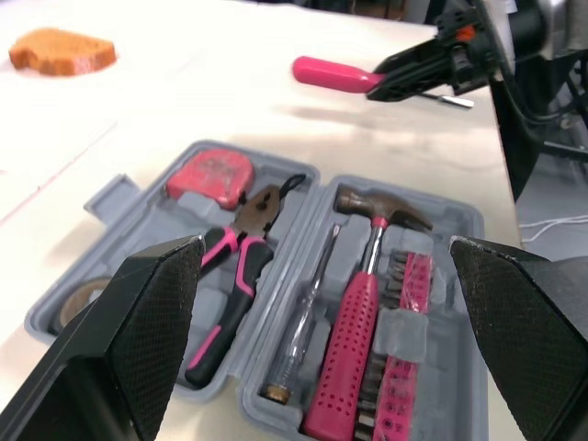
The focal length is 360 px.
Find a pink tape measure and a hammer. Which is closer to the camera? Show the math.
Pink tape measure: pixel (209, 175), depth ≈ 28.5 cm
Hammer: pixel (363, 304), depth ≈ 21.4 cm
Comparison: 21.4 < 28.5
Closer: hammer
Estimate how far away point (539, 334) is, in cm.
6.5
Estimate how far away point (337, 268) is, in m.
0.23
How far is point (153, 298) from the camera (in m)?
0.07
